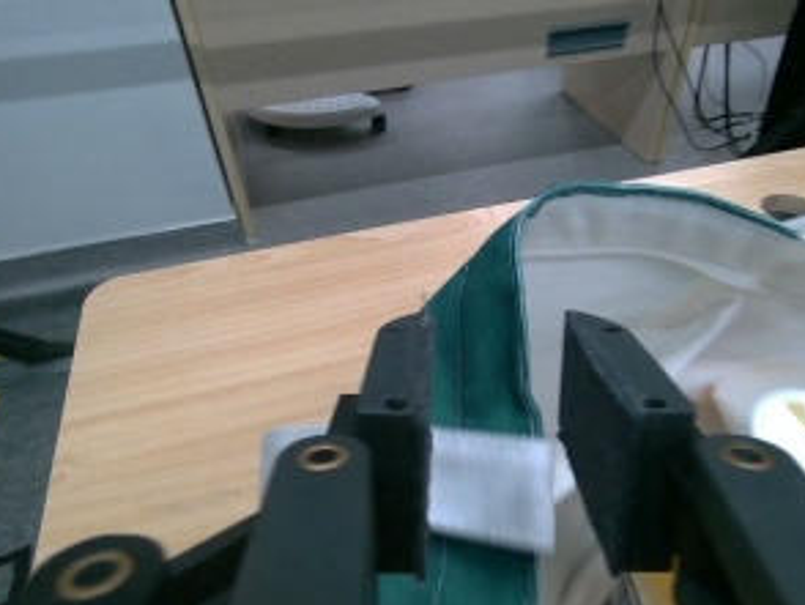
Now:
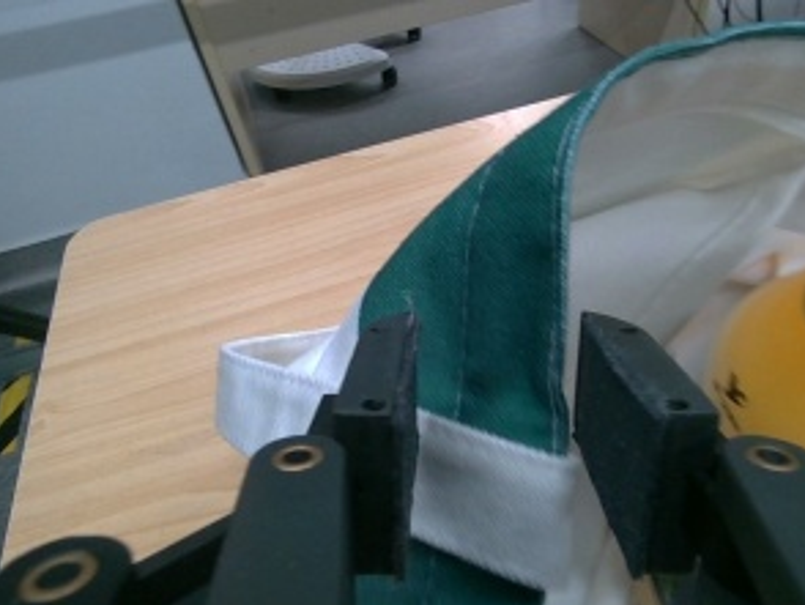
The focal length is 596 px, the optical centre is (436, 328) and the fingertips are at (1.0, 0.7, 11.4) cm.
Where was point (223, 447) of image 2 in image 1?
[228, 510]
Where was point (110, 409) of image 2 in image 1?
[126, 466]
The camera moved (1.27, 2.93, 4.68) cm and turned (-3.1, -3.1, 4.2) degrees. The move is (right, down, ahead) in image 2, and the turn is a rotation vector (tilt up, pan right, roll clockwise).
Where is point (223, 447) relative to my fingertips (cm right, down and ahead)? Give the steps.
Same point in image 1: (228, 510)
Lens distortion: small
Without the rotation = (228, 510) rotated by (3.1, 3.1, -4.2) degrees = (279, 486)
Disparity in x = 279 - 223 = 56 px
Pixels from centre = 279 - 436 = -157 px
Depth = (focal length * move right - pixels from centre * move ahead) / disparity = (596 * 1.27 - (-157) * 4.68) / 56 = (756.92 - (-734.76)) / 56 = 1491.68 / 56 = 26.6 cm
Right of the camera = (x - centre x) * depth / focal length = (223 - 436) * 26.6 / 596 = -9.5 cm
Down from the camera = (y - centre y) * depth / focal length = (447 - 328) * 26.6 / 596 = 5.3 cm
From the fingertips = (right, down, depth) - fingertips = (-9.5, 5.3, 26.6) - (1.0, 0.7, 11.4) = (-10.5, 4.6, 15.2) cm
Between the fingers? no
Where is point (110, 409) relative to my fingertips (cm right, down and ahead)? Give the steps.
Same point in image 1: (126, 466)
Lens distortion: small
Without the rotation = (126, 466) rotated by (3.1, 3.1, -4.2) degrees = (178, 450)
Disparity in x = 178 - 110 = 68 px
Pixels from centre = 178 - 436 = -258 px
Depth = (focal length * move right - pixels from centre * move ahead) / disparity = (596 * 1.27 - (-258) * 4.68) / 68 = (756.92 - (-1207.44)) / 68 = 1964.36 / 68 = 28.9 cm
Right of the camera = (x - centre x) * depth / focal length = (110 - 436) * 28.9 / 596 = -15.8 cm
Down from the camera = (y - centre y) * depth / focal length = (409 - 328) * 28.9 / 596 = 3.9 cm
From the fingertips = (right, down, depth) - fingertips = (-15.8, 3.9, 28.9) - (1.0, 0.7, 11.4) = (-16.8, 3.2, 17.5) cm
Between the fingers? no
